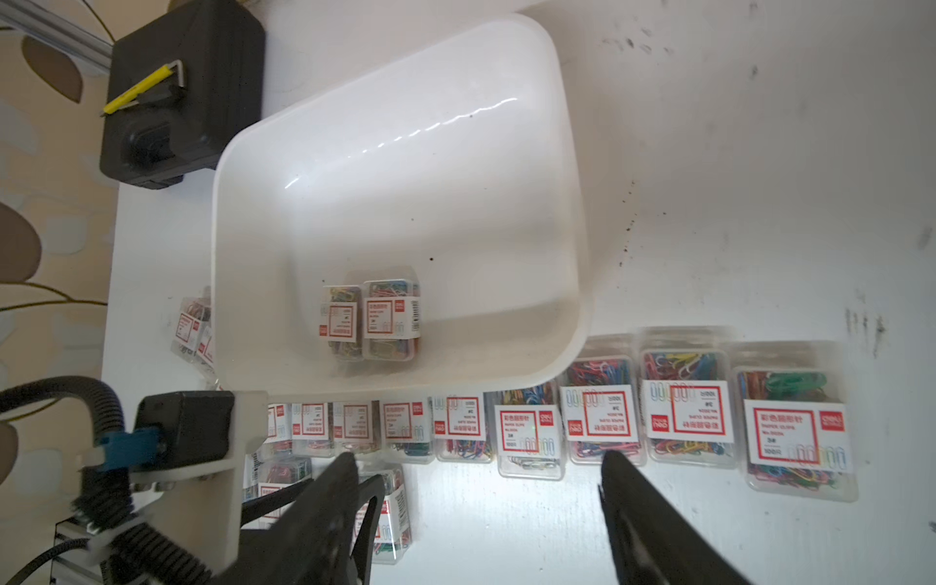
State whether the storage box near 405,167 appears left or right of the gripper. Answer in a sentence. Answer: Relative to my fingers, the storage box near 405,167 is on my left.
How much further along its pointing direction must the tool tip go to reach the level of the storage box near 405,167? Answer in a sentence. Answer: Along the tool axis, the storage box near 405,167 sits beyond the tool tip by 0.283m.
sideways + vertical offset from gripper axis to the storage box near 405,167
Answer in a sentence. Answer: The in-plane displacement from the gripper axis to the storage box near 405,167 amounts to 0.074m to the left and 0.041m up.
